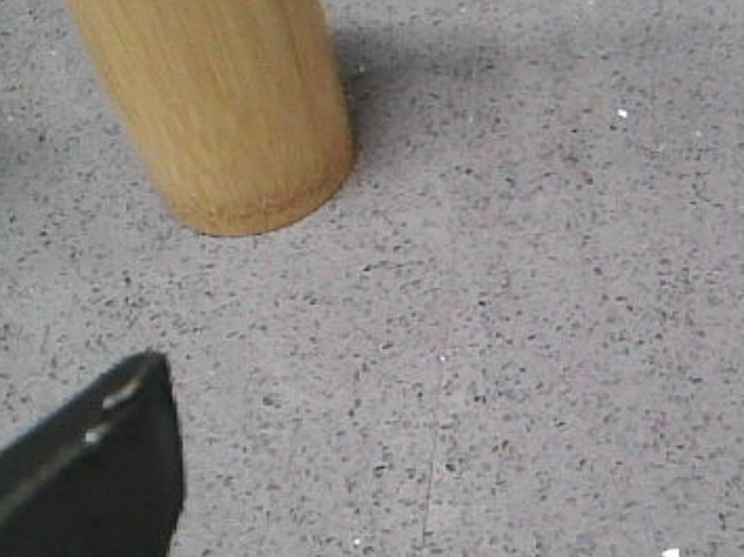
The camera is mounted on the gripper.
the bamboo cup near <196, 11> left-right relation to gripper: left
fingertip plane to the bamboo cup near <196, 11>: 20.1 centimetres
